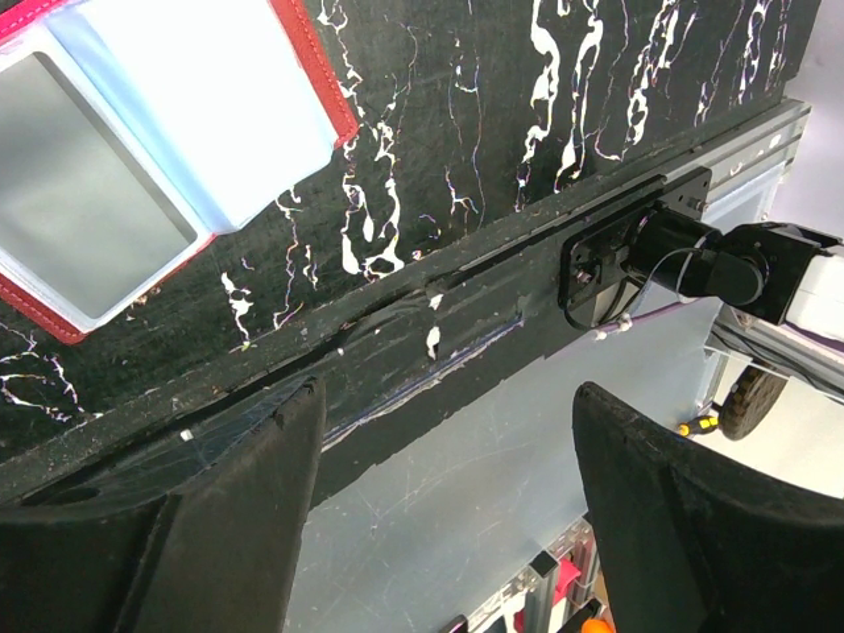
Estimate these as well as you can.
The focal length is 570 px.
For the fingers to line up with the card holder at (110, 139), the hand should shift 12 cm to the left.
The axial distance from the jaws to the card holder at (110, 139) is 10 cm.
